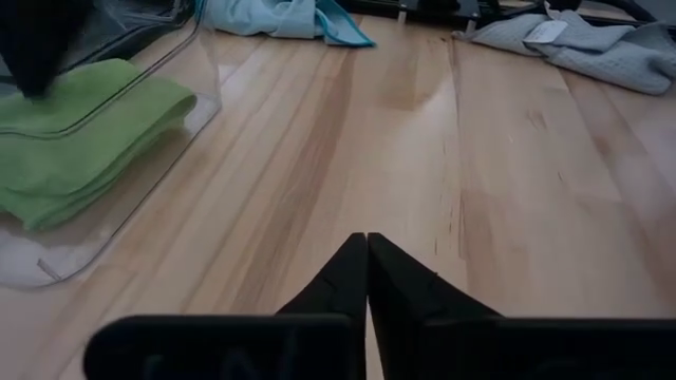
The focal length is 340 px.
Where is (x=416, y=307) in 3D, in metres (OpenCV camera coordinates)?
(0.014, 0.020, 0.062)

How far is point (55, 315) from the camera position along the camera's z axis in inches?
7.55

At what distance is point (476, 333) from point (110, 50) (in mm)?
491

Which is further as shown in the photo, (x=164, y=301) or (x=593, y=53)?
(x=593, y=53)

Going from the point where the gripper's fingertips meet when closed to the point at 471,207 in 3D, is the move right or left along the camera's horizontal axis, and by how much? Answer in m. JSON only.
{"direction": "right", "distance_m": 0.093}

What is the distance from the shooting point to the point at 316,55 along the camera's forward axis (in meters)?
0.44

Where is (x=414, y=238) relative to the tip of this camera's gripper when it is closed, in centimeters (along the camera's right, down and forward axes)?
(4.3, 1.2, 13.5)

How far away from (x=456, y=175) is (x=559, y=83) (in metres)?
0.25

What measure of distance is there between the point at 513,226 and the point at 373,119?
0.545 feet

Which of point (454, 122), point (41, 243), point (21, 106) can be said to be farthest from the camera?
point (454, 122)

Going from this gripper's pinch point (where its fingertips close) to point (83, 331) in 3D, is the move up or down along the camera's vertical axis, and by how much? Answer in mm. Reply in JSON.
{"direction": "down", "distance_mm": 57}

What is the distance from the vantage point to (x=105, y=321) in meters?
0.19

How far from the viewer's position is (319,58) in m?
0.44

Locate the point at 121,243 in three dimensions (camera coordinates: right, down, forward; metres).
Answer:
(-0.147, 0.033, 0.228)

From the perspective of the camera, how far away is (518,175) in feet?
0.98

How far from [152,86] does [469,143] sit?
0.949 feet

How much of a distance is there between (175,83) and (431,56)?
0.33m

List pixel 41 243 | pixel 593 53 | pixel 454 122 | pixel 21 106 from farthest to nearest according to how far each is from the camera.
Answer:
pixel 593 53 > pixel 454 122 > pixel 21 106 > pixel 41 243

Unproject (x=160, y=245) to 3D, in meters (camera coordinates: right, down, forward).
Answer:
(-0.121, 0.034, 0.229)

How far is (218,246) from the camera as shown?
23.1 centimetres

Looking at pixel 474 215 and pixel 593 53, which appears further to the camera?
pixel 593 53

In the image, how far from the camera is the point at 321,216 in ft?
0.83

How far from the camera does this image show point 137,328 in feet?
0.11

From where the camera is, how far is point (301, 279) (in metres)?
0.22

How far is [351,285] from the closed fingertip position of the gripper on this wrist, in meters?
0.04

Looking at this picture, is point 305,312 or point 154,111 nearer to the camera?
point 305,312

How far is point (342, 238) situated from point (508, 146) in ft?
0.65
